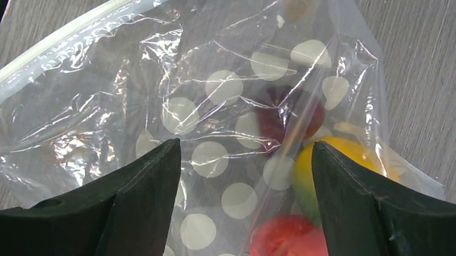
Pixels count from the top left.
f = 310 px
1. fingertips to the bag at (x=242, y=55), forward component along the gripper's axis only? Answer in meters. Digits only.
0.112
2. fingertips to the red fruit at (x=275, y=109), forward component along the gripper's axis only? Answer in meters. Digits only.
0.082
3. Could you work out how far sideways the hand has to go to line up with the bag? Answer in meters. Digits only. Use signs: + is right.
-0.004
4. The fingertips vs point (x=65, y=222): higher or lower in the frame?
higher
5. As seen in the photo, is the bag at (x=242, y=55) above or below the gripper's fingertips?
above
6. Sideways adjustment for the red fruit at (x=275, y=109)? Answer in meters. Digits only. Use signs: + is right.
0.023
